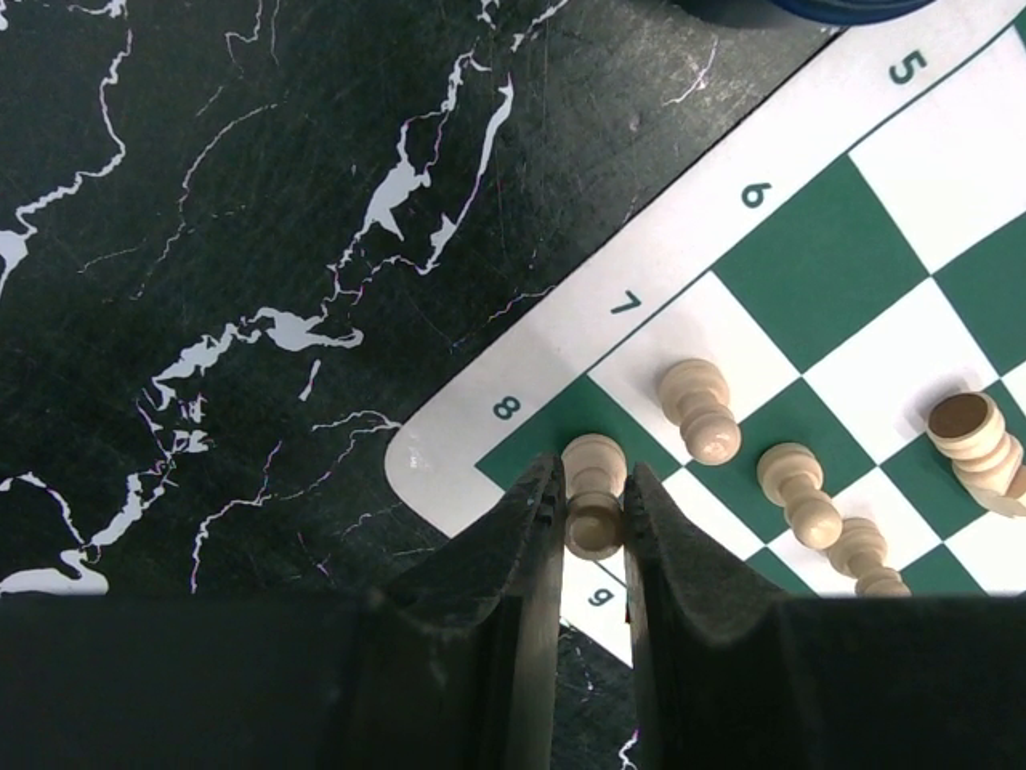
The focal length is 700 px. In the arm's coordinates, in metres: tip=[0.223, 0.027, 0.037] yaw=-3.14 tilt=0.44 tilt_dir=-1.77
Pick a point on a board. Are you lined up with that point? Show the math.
Board: pixel (986, 217)
Going straight down, the gripper lands at: (589, 457)
Gap right in the image ≈ 0.090 m
Gap up in the image ≈ 0.050 m
Image right, in the arm's axes = (cos(yaw), sin(yaw)) = (cos(-3.14), sin(-3.14)) = (-1.000, -0.002)
Image up, in the arm's axes = (-sin(yaw), cos(yaw)) = (0.002, -1.000)
Move = gap right × image right + gap up × image up = 0.090 × (-1.000, -0.002) + 0.050 × (0.002, -1.000) = (-0.090, -0.050) m
Goal = tip + move = (0.223, 0.027) + (-0.090, -0.050) = (0.133, -0.023) m
Distance to move = √((-0.090)² + (-0.050)²) = 0.103 m
Lined up (within 0.02 m)? 0.103 ≥ 0.02, so no
